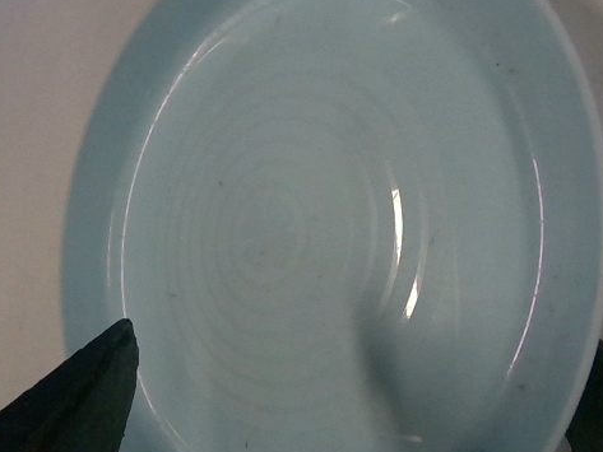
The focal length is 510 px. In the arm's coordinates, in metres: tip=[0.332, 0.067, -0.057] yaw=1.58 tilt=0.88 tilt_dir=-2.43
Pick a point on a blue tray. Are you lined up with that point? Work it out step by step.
Blue tray: at (334, 205)
Spot straight below the gripper: (396, 335)
Offset right in the image ≈ -0.018 m
Offset up in the image ≈ 0.032 m
Image right, in the arm's axes = (cos(yaw), sin(yaw)) = (cos(1.58), sin(1.58)) = (-0.009, 1.000)
Image up, in the arm's axes = (-sin(yaw), cos(yaw)) = (-1.000, -0.009)
Move = offset right × image right + offset up × image up = -0.018 × (-0.009, 1.000) + 0.032 × (-1.000, -0.009) = (-0.032, -0.018) m
New position = tip + move = (0.332, 0.067) + (-0.032, -0.018) = (0.300, 0.049) m
Distance to move = √((-0.032)² + (-0.018)²) = 0.037 m
Lined up (within 0.02 m)? 0.037 ≥ 0.02, so no
